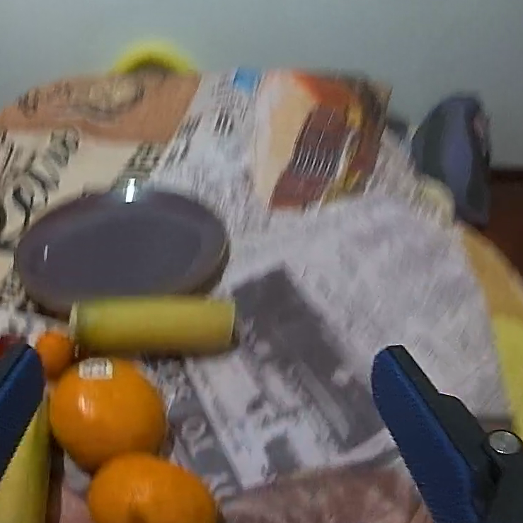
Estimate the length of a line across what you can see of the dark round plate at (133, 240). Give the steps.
Physical size ≈ 19.3 cm
Edges: (15, 264), (223, 227)
Apparent size = √((223 - 15)² + (264 - 227)²) = 211 px
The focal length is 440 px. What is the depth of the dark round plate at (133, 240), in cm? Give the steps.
Distance = focal length × physical size / apparent size = 440 × 19.3 / 211 = 40.2 cm
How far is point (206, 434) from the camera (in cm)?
25.1
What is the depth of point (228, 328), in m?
0.30
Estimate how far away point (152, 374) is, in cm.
29.3
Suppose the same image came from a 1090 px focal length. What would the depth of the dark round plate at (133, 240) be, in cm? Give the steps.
Distance = focal length × physical size / apparent size = 1090 × 19.3 / 211 = 99.7 cm
